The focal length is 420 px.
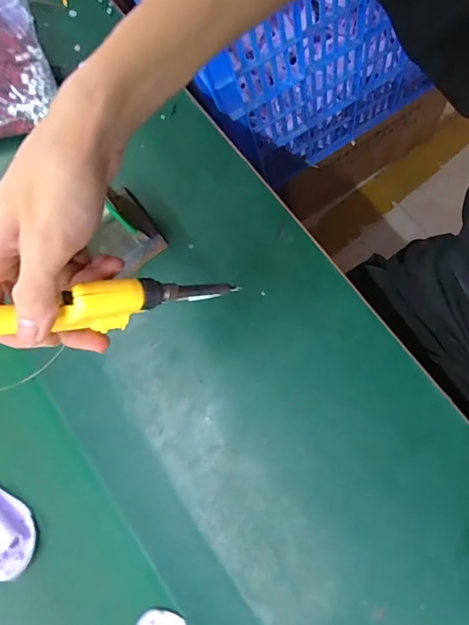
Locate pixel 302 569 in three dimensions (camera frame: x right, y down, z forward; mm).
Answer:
(71, 226, 387)

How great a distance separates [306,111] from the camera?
628 millimetres

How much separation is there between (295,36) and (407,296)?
34.7 cm

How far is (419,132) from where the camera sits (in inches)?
39.40

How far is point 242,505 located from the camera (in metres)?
0.408

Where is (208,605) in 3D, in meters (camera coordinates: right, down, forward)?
(-0.011, 0.254, 0.403)

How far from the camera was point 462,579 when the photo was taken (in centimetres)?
35.1

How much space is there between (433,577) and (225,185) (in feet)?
1.383

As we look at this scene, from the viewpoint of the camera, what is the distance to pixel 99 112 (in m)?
0.225

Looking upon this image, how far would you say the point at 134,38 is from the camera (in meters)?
0.229

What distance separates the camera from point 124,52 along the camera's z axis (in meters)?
0.228

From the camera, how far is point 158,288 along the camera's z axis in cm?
27.7

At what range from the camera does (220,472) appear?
1.362 ft

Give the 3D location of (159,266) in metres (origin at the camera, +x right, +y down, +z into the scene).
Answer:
(-0.066, -0.054, 0.457)
